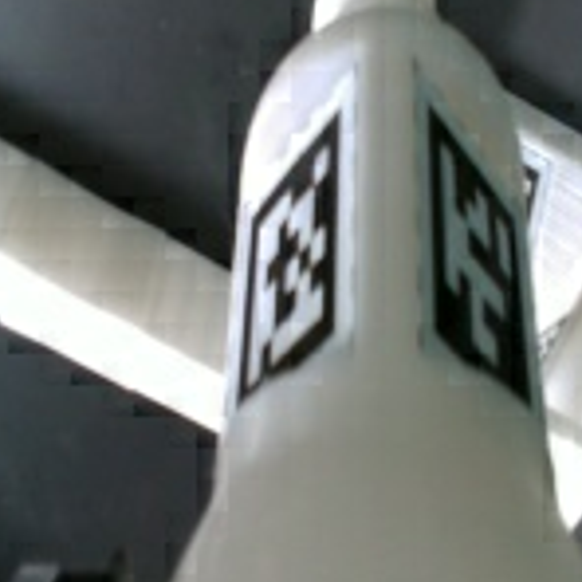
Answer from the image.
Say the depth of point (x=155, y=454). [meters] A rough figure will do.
Approximately 0.32 m
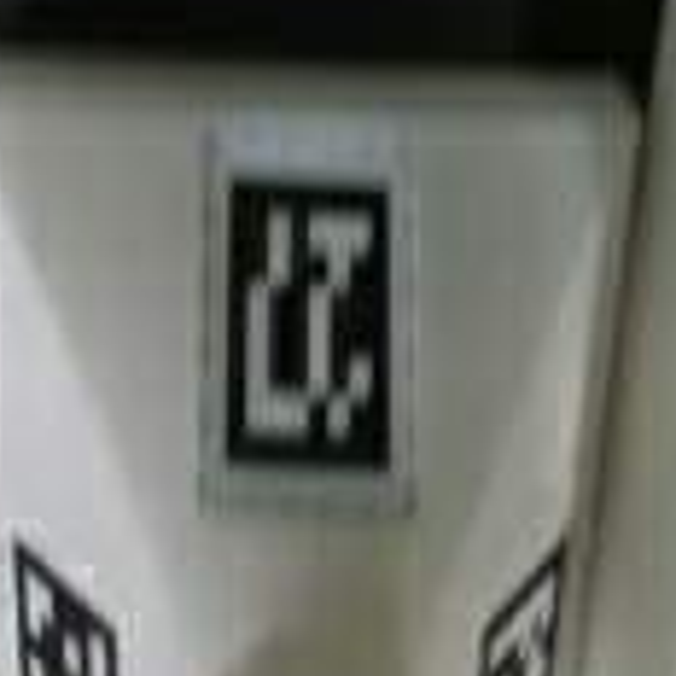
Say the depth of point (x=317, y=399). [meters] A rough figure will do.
Approximately 0.11 m
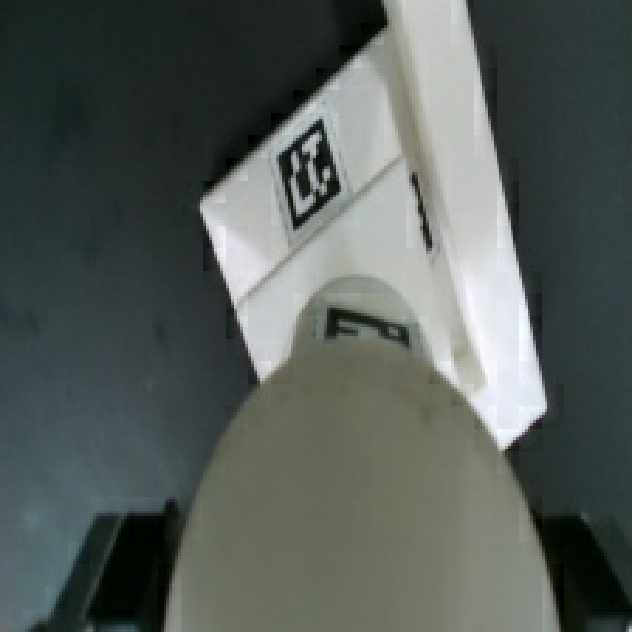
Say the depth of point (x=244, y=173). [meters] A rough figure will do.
Approximately 0.17 m
